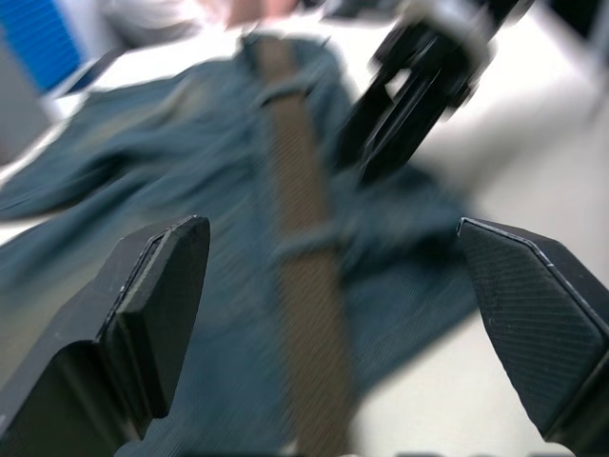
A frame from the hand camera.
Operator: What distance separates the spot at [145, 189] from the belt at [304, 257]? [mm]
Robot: About 161 millimetres, straight-line.
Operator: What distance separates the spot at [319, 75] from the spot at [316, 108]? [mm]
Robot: About 85 millimetres, straight-line.
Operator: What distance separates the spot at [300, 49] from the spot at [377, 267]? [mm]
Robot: About 345 millimetres, straight-line.
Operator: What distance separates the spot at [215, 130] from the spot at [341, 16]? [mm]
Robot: About 398 millimetres, straight-line.
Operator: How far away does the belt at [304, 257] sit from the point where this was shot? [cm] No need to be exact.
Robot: 21 centimetres or so.
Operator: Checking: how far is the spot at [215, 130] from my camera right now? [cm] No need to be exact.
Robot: It's roughly 36 centimetres from the lens.
